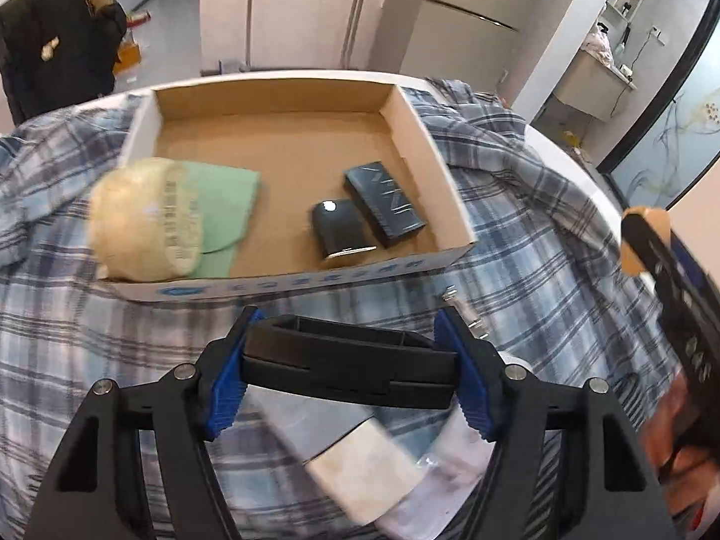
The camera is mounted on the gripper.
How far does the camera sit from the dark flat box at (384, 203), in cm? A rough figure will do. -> 23 centimeters
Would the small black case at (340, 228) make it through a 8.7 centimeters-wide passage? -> Yes
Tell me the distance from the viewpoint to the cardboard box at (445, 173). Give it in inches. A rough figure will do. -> 9 inches
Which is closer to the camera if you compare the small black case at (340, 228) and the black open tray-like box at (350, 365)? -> The black open tray-like box
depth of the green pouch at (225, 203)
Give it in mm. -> 209 millimeters
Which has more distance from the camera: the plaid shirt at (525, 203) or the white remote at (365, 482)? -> The plaid shirt
